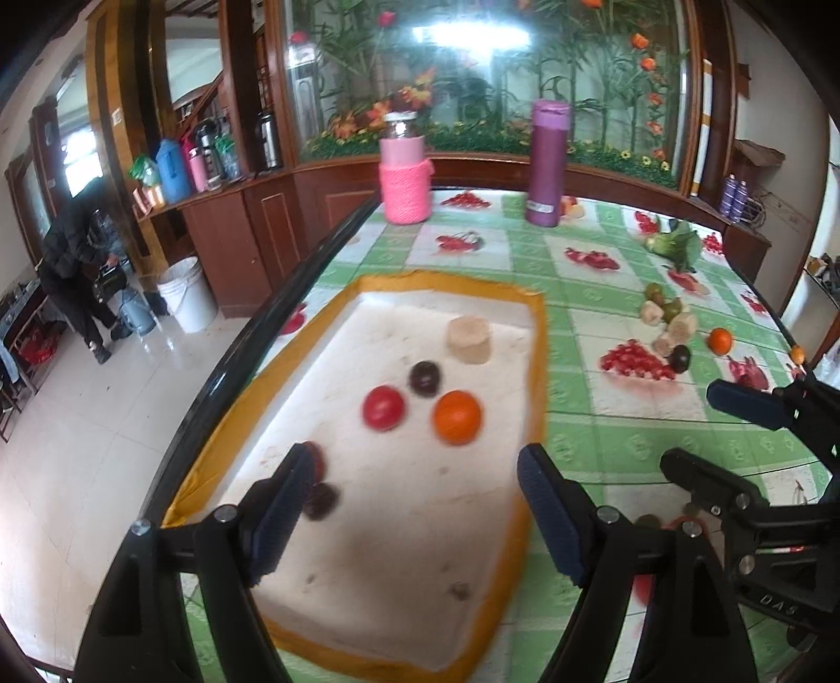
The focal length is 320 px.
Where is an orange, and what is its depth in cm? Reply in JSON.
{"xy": [456, 418], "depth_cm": 20.0}
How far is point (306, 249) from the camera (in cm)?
144.8
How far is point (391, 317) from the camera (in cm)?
31.6
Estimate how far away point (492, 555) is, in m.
0.158
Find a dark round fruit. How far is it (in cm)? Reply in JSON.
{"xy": [424, 378], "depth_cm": 23.4}
